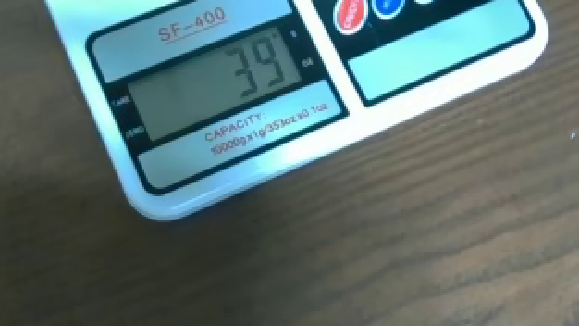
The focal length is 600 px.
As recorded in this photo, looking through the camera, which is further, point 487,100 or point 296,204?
point 487,100

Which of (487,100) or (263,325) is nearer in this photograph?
(263,325)

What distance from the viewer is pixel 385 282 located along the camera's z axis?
0.19 metres

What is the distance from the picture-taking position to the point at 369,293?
0.19 m

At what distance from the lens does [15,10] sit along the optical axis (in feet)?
0.68

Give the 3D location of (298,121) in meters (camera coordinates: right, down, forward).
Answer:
(0.002, -0.013, 0.190)

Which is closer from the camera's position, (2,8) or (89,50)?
(89,50)

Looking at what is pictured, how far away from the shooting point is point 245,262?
189 mm

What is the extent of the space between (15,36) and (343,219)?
0.13 meters

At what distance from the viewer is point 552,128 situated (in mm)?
218

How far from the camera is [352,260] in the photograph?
19.4 centimetres

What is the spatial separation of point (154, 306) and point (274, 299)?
3.7cm

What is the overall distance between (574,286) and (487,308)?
0.03 metres

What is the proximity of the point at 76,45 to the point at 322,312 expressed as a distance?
113 millimetres

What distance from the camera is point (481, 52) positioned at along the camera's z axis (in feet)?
0.68

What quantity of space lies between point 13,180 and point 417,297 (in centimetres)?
13.4

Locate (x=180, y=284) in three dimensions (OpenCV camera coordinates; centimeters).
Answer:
(-3.4, 3.8, 18.4)

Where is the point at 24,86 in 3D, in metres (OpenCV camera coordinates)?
(-0.091, -0.026, 0.198)

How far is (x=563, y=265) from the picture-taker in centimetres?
20.2

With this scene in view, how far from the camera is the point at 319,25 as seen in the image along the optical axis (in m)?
0.20

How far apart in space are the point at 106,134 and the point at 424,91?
102mm
